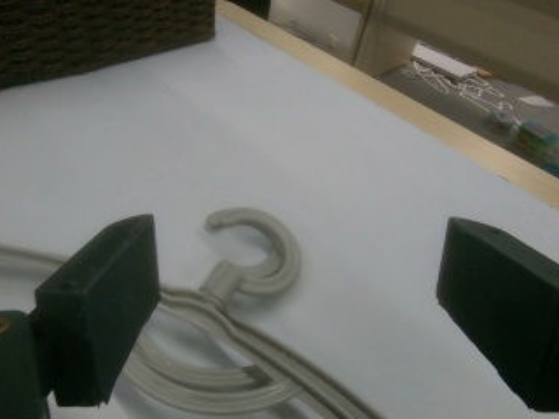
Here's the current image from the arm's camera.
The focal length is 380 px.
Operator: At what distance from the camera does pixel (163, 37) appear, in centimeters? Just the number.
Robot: 44.0
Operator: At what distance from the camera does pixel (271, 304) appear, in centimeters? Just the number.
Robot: 23.9
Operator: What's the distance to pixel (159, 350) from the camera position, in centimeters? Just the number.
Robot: 20.4
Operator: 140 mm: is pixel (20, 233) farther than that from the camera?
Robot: yep
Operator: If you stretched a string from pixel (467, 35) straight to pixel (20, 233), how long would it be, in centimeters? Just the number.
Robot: 175.7
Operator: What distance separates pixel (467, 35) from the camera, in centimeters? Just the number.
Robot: 155.3
